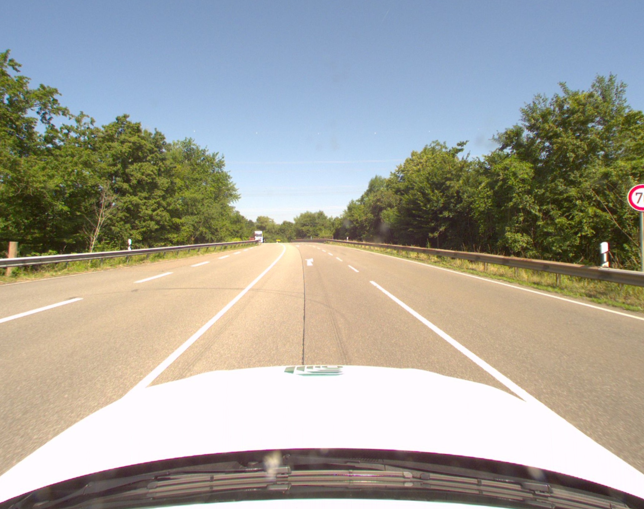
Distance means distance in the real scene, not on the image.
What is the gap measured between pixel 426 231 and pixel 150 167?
27719mm

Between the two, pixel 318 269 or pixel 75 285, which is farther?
pixel 318 269

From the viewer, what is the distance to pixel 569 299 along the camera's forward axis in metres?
8.16

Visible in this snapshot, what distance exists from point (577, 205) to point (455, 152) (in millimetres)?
18261

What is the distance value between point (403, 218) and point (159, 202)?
24253 mm

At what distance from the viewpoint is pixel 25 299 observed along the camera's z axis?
28.1 feet

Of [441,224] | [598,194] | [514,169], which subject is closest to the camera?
[598,194]

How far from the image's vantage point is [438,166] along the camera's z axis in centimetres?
3006

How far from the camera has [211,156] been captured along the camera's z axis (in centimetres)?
4849

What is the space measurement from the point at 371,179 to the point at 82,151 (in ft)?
147

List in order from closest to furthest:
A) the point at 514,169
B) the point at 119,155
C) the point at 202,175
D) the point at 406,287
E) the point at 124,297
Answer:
the point at 124,297 < the point at 406,287 < the point at 514,169 < the point at 119,155 < the point at 202,175

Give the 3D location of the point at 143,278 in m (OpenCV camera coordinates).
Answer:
(-6.31, 0.83, 12.57)

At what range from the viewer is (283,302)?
7.92 metres

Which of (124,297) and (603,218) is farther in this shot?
(603,218)

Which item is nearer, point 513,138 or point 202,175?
point 513,138

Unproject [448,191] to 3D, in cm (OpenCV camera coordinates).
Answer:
(977, -485, 2821)

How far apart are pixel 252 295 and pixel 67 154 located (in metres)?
26.0

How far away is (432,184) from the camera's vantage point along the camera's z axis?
1175 inches

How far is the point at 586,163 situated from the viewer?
17590 millimetres

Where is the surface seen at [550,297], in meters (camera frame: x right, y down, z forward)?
(5.14, 0.93, 8.44)

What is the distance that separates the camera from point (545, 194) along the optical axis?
18346 millimetres

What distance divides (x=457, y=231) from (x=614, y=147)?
42.8 ft

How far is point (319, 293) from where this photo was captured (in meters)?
9.05
